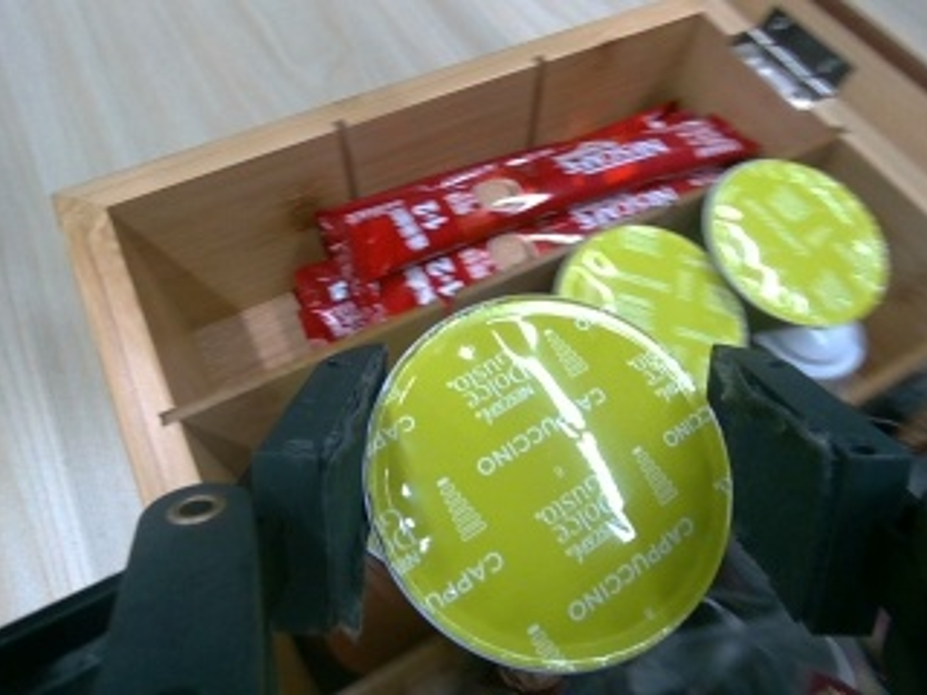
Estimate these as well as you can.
To fit around the lid at (x=548, y=479), the fingers should spread 4.4 cm.
Measured from the camera, the lid at (x=548, y=479) is 7.4 cm away.
